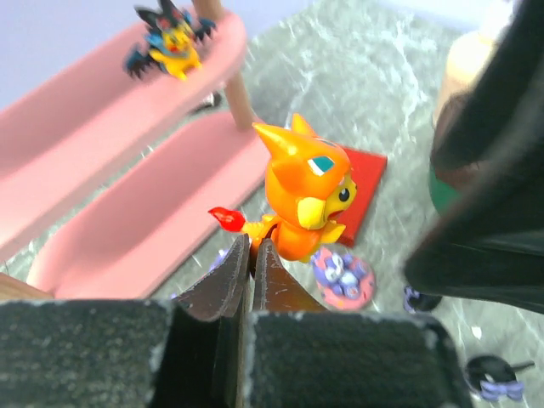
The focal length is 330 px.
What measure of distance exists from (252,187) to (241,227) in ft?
0.882

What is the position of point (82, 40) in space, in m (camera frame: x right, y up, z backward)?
(-0.303, 0.266, -0.527)

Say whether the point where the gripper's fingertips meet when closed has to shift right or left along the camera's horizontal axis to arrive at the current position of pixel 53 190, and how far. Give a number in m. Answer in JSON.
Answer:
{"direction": "left", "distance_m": 0.168}

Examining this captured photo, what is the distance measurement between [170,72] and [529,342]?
0.423 metres

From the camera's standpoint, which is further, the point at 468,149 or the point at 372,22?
the point at 372,22

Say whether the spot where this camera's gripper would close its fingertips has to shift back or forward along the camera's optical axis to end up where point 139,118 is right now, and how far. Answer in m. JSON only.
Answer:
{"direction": "forward", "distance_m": 0.145}

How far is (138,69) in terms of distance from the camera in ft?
0.982

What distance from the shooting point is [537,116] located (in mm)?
68

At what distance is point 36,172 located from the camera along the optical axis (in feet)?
0.918

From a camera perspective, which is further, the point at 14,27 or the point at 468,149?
the point at 14,27

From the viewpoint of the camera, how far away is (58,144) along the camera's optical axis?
0.296 m

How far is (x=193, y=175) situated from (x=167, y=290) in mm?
162

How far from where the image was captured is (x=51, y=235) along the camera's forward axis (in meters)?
0.498

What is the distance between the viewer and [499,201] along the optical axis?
0.268 ft

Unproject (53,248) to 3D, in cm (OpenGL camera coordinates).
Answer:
(-29.5, -5.7, -44.6)

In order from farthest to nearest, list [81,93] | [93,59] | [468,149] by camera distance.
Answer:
[93,59], [81,93], [468,149]

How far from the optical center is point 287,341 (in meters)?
0.032

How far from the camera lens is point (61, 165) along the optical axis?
0.279 metres

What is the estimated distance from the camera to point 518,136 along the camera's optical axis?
0.239 ft

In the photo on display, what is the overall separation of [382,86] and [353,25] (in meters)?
0.203

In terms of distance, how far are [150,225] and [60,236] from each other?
0.133 m

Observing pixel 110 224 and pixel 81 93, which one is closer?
pixel 81 93

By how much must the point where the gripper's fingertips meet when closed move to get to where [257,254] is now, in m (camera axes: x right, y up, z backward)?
(0.001, 0.000, 0.025)

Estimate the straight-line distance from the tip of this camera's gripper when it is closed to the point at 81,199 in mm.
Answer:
195

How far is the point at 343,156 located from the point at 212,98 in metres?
0.501

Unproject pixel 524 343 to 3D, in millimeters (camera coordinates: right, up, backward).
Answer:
(238, -130, -310)

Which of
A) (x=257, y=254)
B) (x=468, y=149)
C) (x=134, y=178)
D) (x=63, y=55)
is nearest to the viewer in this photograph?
(x=257, y=254)
